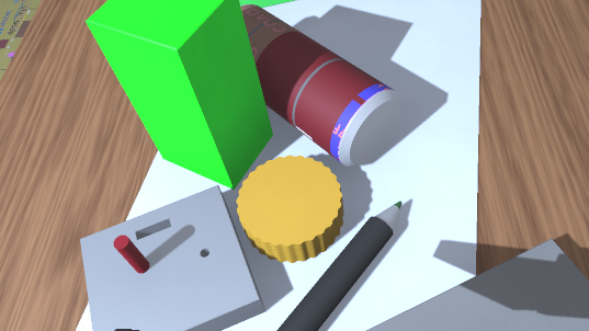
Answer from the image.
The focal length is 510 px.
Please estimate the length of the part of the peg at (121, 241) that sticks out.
Roughly 0.030 m.
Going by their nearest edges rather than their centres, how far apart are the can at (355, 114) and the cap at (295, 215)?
Roughly 0.008 m.
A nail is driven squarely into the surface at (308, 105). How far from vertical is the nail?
Roughly 52 degrees.
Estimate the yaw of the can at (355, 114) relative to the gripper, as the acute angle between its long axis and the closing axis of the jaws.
Roughly 47 degrees.
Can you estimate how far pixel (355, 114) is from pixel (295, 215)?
Roughly 0.065 m.
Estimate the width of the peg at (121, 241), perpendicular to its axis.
Roughly 0.008 m.
